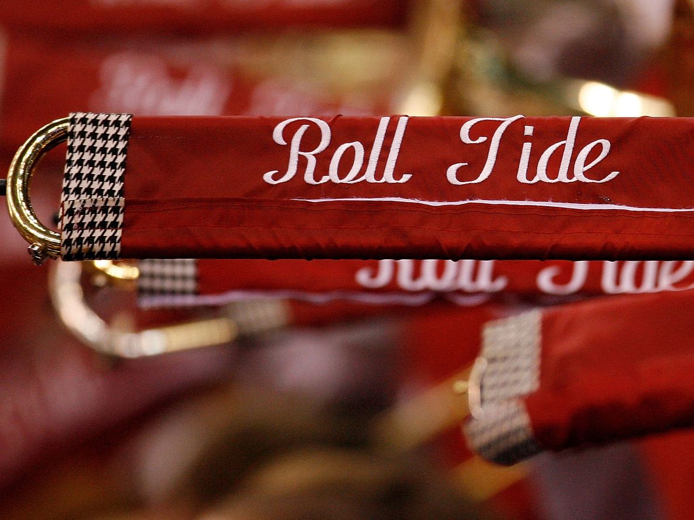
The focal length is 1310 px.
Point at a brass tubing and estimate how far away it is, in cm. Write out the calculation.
Location: (21, 191)
Opposite edges: (34, 262), (38, 130)
Apparent size = sqrt((38 - 34)^2 + (262 - 130)^2) = 132 px
True size ≈ 9.0 cm
Distance = focal length * true size / apparent size = 1310 * 9.0 / 132 = 89.3 cm
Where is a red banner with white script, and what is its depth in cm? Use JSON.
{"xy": [389, 190], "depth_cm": 88.5}
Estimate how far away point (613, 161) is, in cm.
87.6
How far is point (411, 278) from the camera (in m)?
1.08
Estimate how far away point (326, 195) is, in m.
0.89
